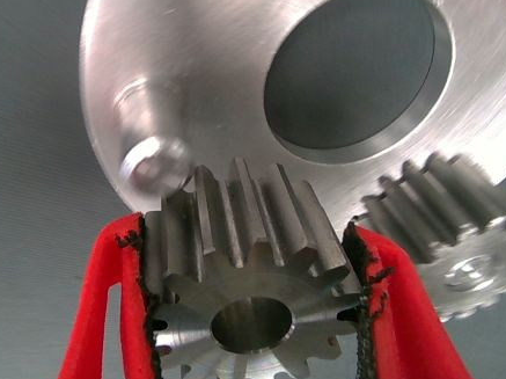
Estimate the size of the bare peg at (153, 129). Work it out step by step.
True span ≈ 2.7 cm
Edges: (151, 82), (157, 195)
Apparent span = √((157 - 151)² + (195 - 82)²) = 113 px
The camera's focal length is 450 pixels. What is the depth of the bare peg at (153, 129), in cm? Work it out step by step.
Depth = focal length · true span / apparent span = 450 · 2.7 / 113 = 10.8 cm
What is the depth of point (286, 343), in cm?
8.5
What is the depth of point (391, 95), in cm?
13.1
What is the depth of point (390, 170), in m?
0.135
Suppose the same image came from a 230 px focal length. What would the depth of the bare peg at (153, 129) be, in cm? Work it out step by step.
Depth = focal length · true span / apparent span = 230 · 2.7 / 113 = 5.5 cm
